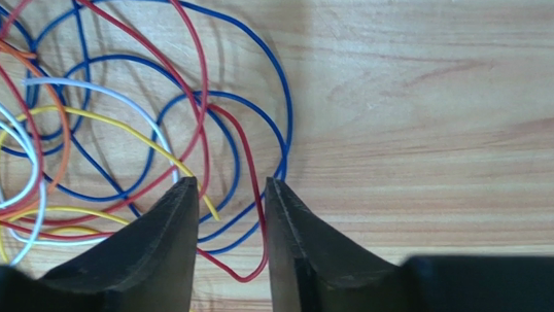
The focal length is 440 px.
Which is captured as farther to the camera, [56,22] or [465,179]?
[465,179]

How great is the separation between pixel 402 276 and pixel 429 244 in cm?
17.8

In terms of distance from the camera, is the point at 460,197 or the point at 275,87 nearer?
the point at 275,87

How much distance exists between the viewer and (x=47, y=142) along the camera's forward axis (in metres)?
0.175

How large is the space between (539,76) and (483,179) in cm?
4.4

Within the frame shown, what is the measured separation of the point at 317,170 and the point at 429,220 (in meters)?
0.054

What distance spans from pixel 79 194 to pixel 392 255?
0.455 ft

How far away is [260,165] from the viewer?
0.597ft

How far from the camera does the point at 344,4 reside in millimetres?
151

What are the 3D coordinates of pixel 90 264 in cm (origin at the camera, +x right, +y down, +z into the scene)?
(-3.2, 1.9, 7.4)

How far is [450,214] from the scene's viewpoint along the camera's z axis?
19.4 cm

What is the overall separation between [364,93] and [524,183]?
7.7cm

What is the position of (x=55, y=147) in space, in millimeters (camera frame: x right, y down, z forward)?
(-91, -3, 173)

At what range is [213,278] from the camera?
212 mm

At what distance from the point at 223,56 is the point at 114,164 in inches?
2.63

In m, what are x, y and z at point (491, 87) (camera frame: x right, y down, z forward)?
(0.077, -0.025, 0.166)

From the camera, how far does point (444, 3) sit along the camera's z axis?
152 mm

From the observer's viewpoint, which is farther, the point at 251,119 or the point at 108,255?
the point at 251,119

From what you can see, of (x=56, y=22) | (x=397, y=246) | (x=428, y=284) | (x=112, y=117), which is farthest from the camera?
(x=397, y=246)

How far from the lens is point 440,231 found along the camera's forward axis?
198mm

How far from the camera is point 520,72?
164 mm

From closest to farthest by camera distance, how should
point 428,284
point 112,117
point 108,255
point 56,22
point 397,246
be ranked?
point 428,284 → point 108,255 → point 56,22 → point 112,117 → point 397,246

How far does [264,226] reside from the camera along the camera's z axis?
0.194 metres
